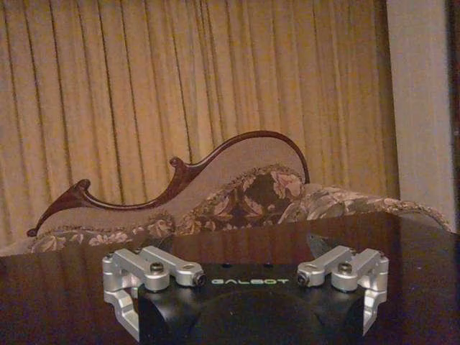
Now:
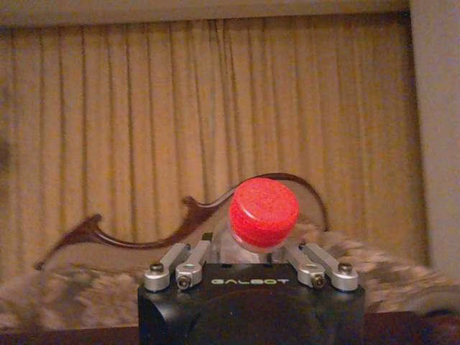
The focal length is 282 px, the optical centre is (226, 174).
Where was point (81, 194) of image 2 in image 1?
[65, 163]
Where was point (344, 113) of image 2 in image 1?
[321, 72]
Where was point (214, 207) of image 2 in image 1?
[201, 166]
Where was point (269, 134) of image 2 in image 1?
[249, 95]
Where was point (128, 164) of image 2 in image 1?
[110, 131]
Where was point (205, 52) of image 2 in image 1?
[181, 12]
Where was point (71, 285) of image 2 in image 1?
[68, 245]
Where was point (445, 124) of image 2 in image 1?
[414, 77]
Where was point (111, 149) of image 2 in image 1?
[91, 116]
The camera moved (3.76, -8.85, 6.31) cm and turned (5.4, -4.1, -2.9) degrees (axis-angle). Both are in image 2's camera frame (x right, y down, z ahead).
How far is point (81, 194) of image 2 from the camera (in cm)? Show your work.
In image 1: (65, 163)
Lens distortion: small
With the camera's turn undone = (65, 163) rotated by (-5.4, 4.1, 2.9) degrees = (91, 182)
Disparity in y = 182 - 194 = -12 px
Pixels from centre = 182 - 174 = 8 px
Depth = (focal length * move down - pixels from centre * move ahead) / disparity = (282 * (-8.85) - 8 * 6.31) / (-12) = (-2495.7 - 50.48) / (-12) = -2546.18 / (-12) = 212.2 cm
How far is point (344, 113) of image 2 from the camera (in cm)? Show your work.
In image 1: (321, 72)
Lens distortion: small
With the camera's turn undone = (321, 72) rotated by (-5.4, 4.1, 2.9) degrees = (345, 104)
Disparity in y = 104 - 113 = -9 px, too small to triangulate
Depth by eye ~ 222.4 cm
